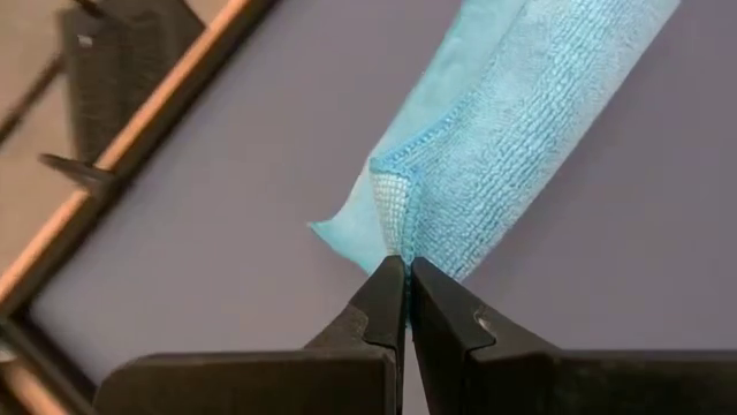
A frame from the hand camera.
distance the spot at (648, 110) and the spot at (204, 253)
Give it in millimetres.
~396 millimeters.
I'm wondering how far the spot at (577, 229) is from the spot at (684, 202). Give it in millimetres.
~85 millimeters.
Please report the distance between the lens and the spot at (577, 229). Give it in millimetres.
~301 millimeters.
